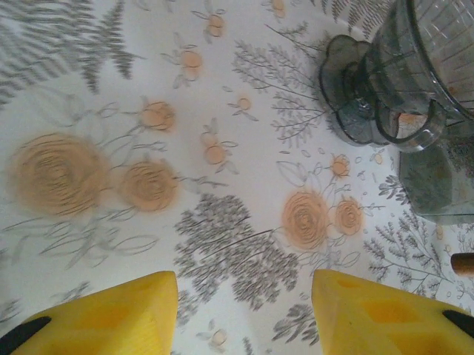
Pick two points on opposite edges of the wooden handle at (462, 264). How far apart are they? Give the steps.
Actual size ≈ 1.8 cm
Opposite edges: (462, 253), (462, 275)
Size in the image = 275 - 253 = 22 px
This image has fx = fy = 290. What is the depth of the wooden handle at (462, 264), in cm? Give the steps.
Depth = focal length · actual size / size in the image = 290 · 1.8 / 22 = 23.7 cm
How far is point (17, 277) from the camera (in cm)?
12.1
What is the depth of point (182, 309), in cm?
15.0
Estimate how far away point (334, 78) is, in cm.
21.8
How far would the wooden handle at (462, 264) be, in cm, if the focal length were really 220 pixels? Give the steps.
Depth = focal length · actual size / size in the image = 220 · 1.8 / 22 = 18.0 cm
